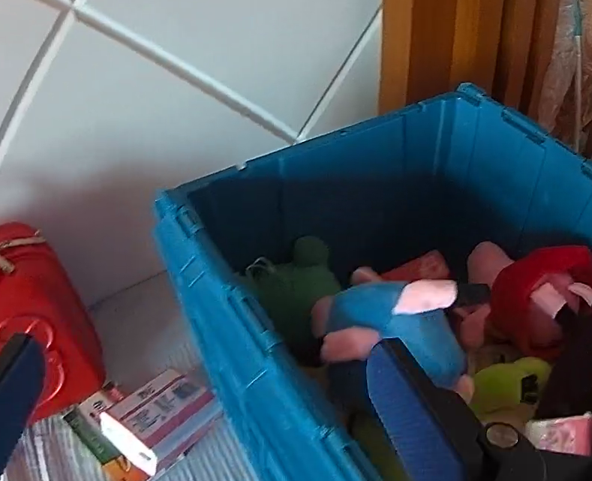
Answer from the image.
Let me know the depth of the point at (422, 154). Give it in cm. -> 55.1
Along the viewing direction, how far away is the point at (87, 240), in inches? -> 23.6
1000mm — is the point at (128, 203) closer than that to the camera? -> Yes
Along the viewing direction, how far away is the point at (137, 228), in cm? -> 64.4
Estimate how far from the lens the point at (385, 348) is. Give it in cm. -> 11.2
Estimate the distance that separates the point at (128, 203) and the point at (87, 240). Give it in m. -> 0.079
